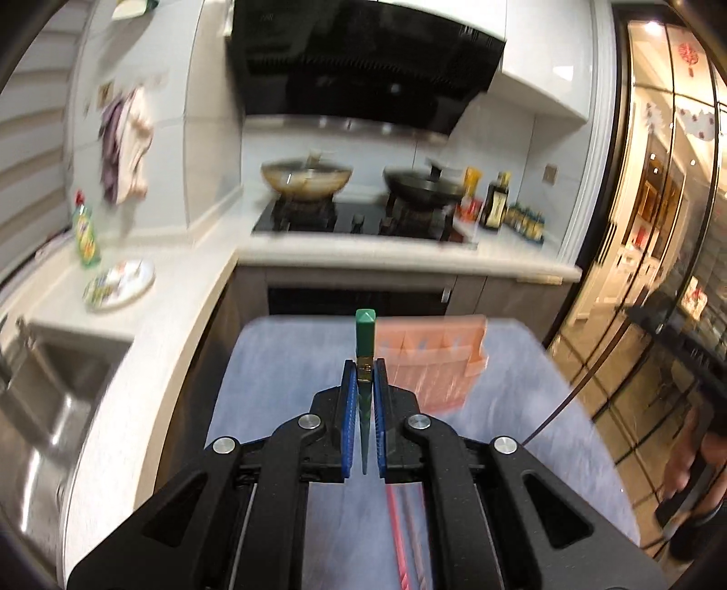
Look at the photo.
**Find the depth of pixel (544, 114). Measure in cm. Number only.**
99.8

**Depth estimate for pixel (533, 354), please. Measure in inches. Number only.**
22.1

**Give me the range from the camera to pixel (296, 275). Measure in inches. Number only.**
30.8

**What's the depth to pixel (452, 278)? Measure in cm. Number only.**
87.4

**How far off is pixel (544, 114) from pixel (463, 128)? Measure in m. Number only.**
0.492

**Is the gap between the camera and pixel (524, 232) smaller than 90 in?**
yes

